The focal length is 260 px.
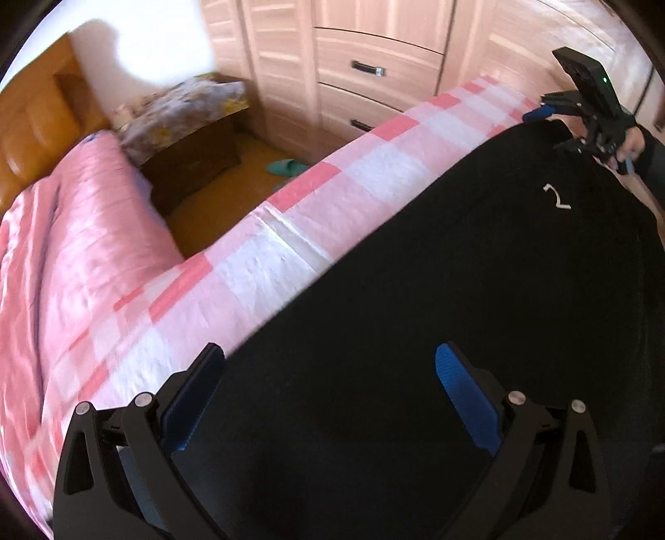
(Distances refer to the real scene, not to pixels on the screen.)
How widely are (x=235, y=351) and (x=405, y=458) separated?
99 mm

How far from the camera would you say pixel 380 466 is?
93mm

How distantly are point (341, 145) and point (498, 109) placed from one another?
660 mm

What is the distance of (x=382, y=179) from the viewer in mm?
164

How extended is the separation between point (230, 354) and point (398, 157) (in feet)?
0.571

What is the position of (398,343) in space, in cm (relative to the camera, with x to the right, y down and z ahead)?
(3.3, 3.4, 11.9)

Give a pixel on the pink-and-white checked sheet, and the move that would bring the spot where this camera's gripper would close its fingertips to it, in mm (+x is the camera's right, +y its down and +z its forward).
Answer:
(333,187), offset (1, -91, 30)

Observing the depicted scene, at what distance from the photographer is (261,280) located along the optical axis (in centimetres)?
13.4

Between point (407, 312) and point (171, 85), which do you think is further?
point (171, 85)

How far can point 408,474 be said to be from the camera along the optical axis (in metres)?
0.090

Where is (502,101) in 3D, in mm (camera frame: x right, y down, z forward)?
(245, -248, 244)

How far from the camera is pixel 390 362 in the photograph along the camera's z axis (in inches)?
4.53

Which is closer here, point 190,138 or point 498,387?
point 498,387

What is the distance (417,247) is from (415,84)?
55.5cm

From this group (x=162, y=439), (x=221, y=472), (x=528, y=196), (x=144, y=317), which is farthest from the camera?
(x=528, y=196)

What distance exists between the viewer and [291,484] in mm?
89

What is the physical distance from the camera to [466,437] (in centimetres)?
9.6

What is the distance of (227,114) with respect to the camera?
846 mm
